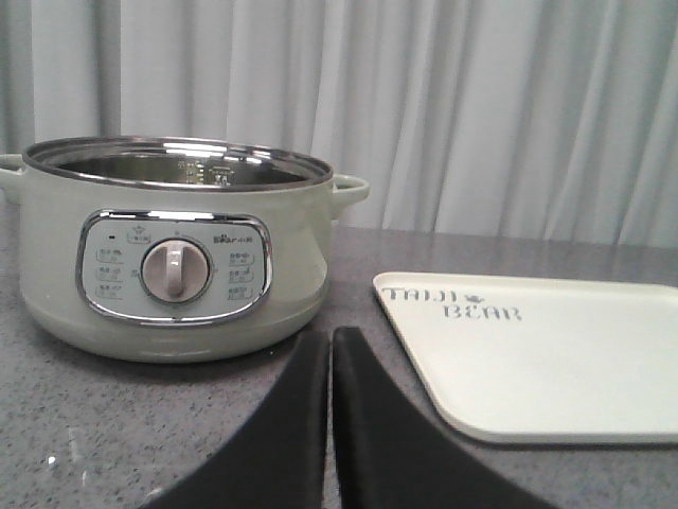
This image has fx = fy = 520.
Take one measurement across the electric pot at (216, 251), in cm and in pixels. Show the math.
Actual size: about 22.3 cm
Edge pixels: (20, 246), (328, 254)
Apparent size = sqrt((328 - 20)^2 + (254 - 246)^2) = 308 px
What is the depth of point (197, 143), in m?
0.533
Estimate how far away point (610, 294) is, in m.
0.601
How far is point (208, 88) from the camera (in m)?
0.754
